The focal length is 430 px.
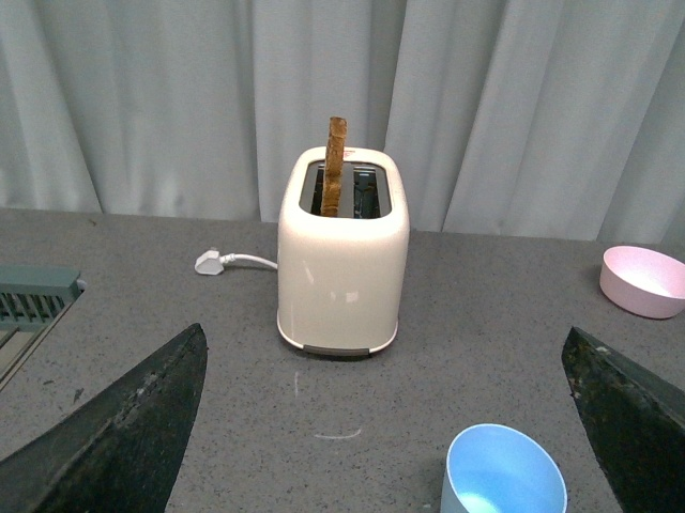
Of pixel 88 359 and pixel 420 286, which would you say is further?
pixel 420 286

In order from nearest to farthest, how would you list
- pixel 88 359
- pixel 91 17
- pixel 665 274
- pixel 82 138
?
1. pixel 88 359
2. pixel 91 17
3. pixel 665 274
4. pixel 82 138

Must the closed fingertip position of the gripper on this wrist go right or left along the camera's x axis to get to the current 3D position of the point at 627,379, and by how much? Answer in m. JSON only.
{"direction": "right", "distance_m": 0.043}

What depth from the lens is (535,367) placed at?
18.46 inches

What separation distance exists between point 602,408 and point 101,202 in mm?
786

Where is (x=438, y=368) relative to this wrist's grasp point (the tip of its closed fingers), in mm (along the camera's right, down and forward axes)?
(94, 96, 359)

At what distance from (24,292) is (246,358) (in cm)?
32.4

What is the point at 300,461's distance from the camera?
363mm

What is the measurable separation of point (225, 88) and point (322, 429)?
0.471 meters

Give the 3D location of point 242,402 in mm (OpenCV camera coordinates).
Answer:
(-95, 134, 409)

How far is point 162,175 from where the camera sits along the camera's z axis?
68.2 cm

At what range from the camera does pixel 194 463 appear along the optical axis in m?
0.356

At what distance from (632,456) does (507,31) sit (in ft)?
1.906

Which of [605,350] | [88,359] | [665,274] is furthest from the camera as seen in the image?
[665,274]

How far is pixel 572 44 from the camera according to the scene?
552 millimetres

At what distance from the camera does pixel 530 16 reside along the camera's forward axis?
0.526m

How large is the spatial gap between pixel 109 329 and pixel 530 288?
0.542 m

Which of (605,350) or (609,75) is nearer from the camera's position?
(605,350)

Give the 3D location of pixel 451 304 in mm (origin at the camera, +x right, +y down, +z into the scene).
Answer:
(142, 54, 555)

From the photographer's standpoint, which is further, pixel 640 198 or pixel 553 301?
pixel 640 198

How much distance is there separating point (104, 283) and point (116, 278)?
0.054 ft

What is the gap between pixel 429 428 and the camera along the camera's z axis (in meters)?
0.398

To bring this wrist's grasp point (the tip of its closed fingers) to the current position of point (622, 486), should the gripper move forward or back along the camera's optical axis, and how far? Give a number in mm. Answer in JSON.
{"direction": "back", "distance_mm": 21}

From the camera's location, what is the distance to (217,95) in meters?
0.600

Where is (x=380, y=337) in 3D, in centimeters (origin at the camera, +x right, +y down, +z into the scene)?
(4.0, 7.8, 44.8)

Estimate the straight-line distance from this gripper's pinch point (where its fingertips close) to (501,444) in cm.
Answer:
27.0

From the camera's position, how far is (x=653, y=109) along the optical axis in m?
0.606
